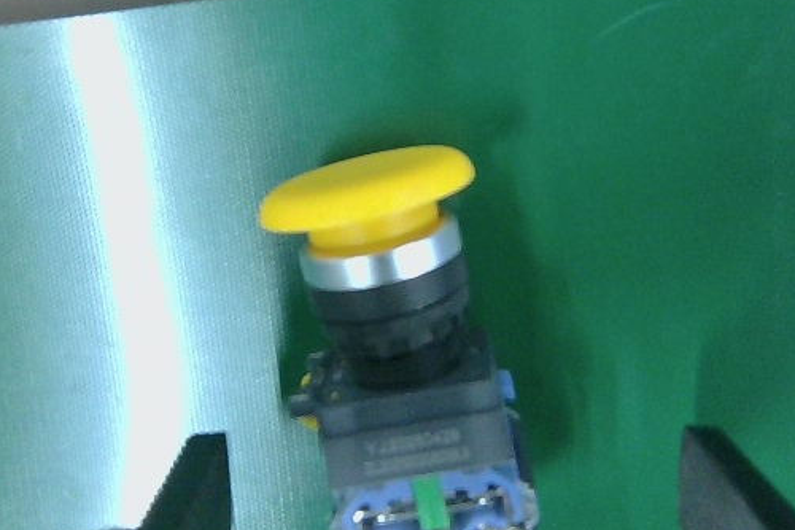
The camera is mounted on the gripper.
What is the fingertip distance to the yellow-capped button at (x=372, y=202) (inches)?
around 2.5 inches
